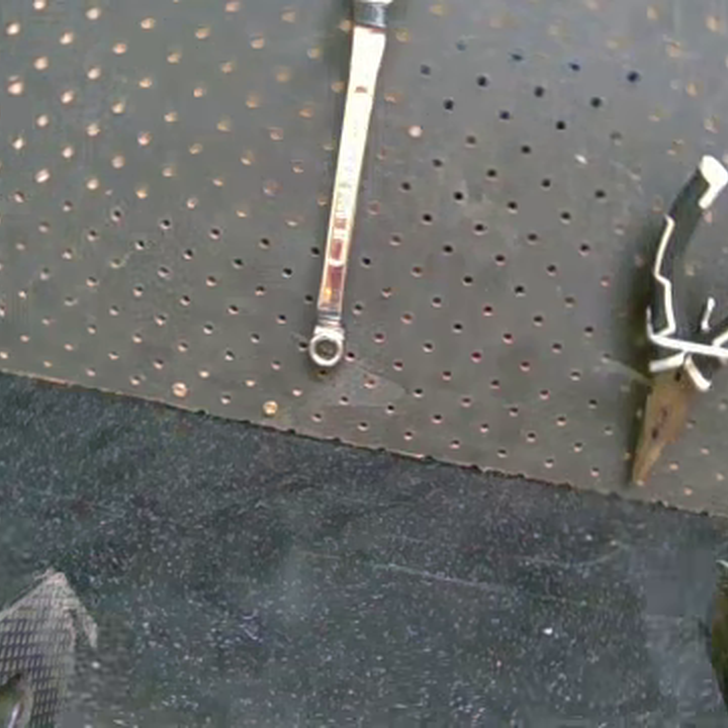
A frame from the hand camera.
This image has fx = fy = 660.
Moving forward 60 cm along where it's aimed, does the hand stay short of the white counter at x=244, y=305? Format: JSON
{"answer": null}

